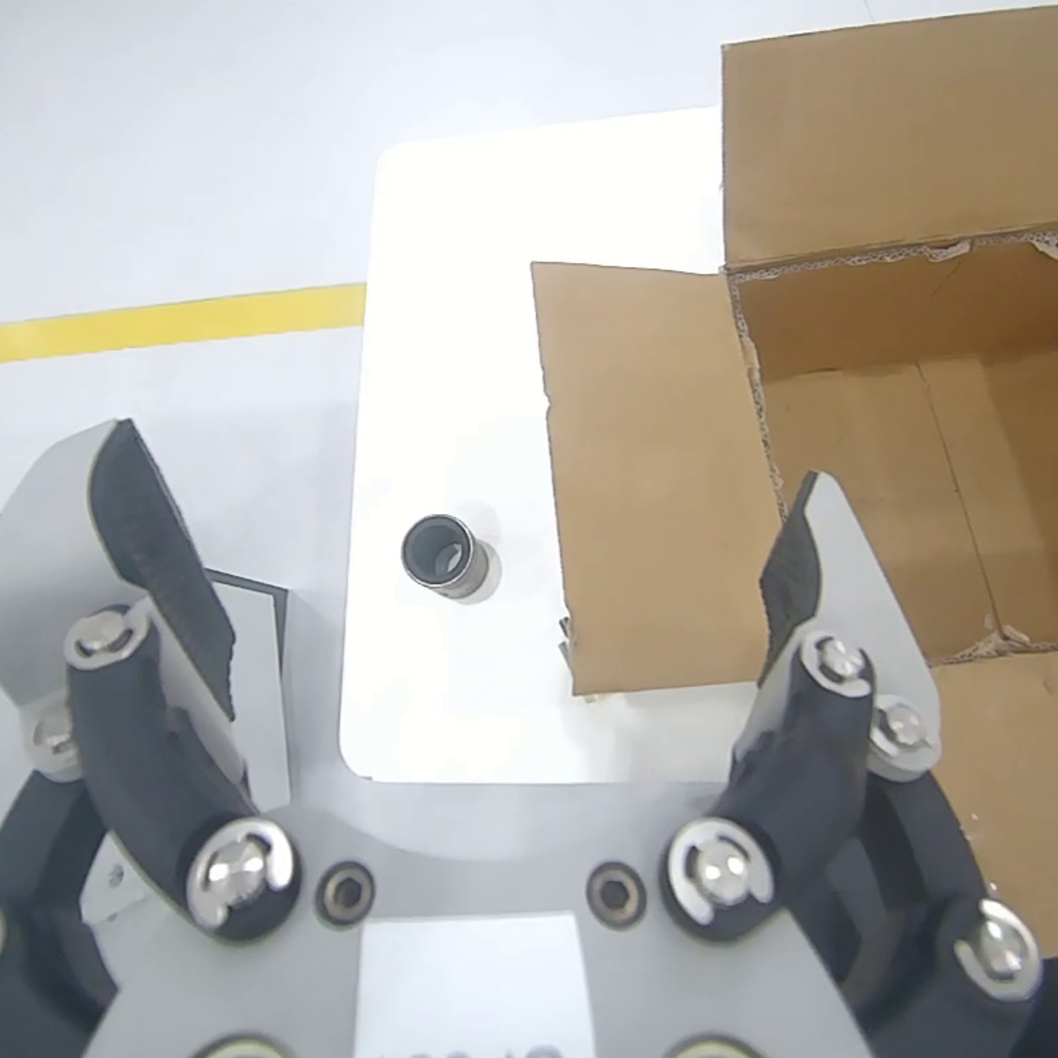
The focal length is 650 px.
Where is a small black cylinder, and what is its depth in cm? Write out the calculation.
Position in the image: (446, 558)
Edge pixels: (419, 583), (470, 533)
Size in pixels = sqrt((470 - 419)^2 + (583 - 533)^2) = 71 px
True size ≈ 4.8 cm
Distance from the camera = focal length * true size / size in pixels = 650 * 4.8 / 71 = 43.9 cm
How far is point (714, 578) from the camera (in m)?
0.312
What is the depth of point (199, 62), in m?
1.622
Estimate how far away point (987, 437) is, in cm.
48.6
